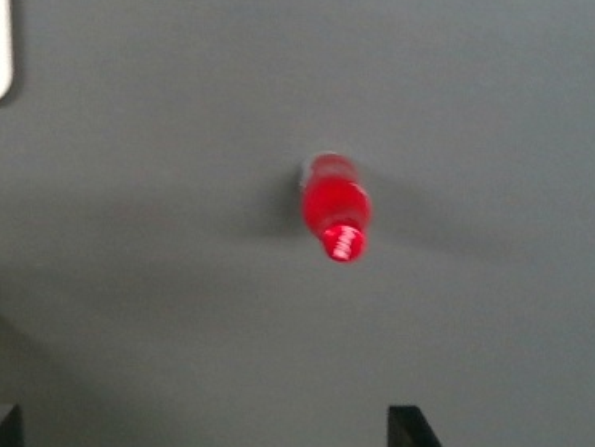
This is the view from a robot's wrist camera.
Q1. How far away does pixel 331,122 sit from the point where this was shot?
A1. Estimated at 580 millimeters.

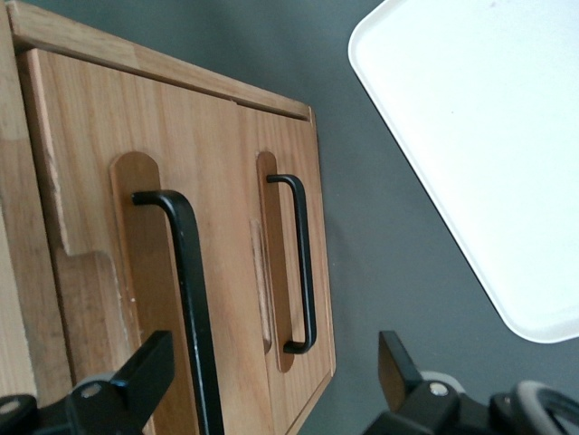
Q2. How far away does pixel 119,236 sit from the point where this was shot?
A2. Estimated at 177 millimeters.

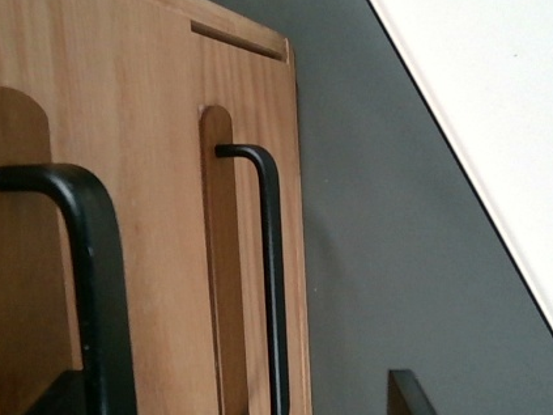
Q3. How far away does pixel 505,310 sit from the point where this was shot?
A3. Estimated at 354 millimeters.

